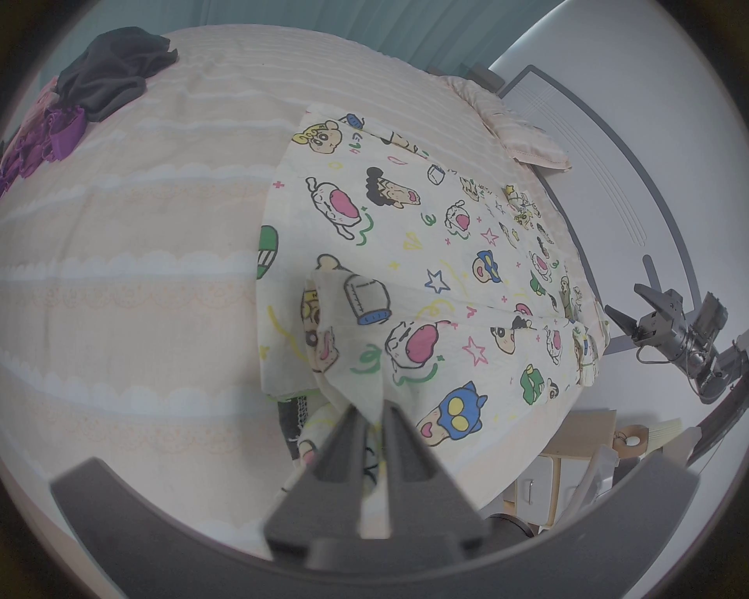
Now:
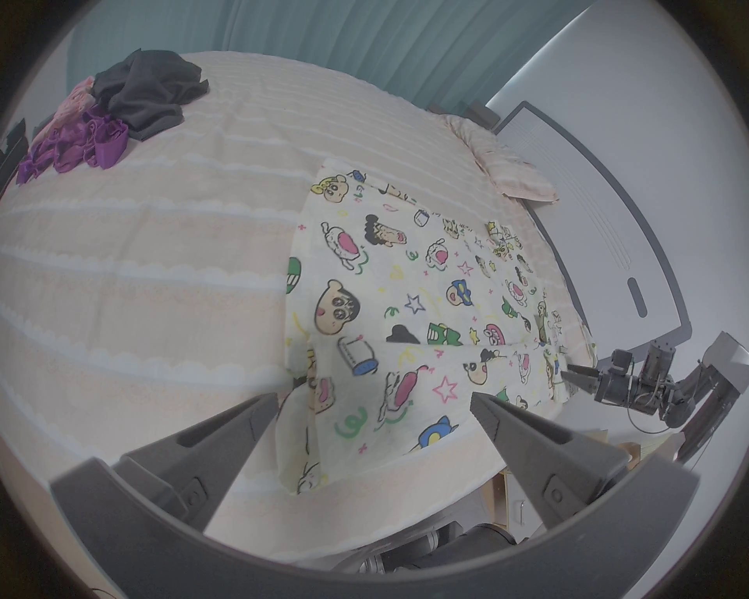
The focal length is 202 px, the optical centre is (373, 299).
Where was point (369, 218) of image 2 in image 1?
[371, 171]
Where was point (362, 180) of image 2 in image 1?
[359, 127]
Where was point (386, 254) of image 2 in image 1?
[396, 217]
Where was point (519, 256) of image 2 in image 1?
[538, 225]
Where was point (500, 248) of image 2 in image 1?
[522, 215]
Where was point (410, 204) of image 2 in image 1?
[421, 157]
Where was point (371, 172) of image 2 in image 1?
[370, 120]
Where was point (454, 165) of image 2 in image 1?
[462, 124]
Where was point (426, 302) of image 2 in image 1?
[450, 279]
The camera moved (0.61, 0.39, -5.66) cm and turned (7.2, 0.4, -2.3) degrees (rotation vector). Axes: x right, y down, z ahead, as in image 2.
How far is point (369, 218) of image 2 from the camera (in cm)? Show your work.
In image 1: (371, 171)
Lens distortion: too large to triangulate
Depth by eye ≈ 24.3 cm
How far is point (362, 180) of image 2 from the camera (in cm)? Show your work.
In image 1: (359, 127)
Lens distortion: too large to triangulate
Depth by eye ≈ 24.3 cm
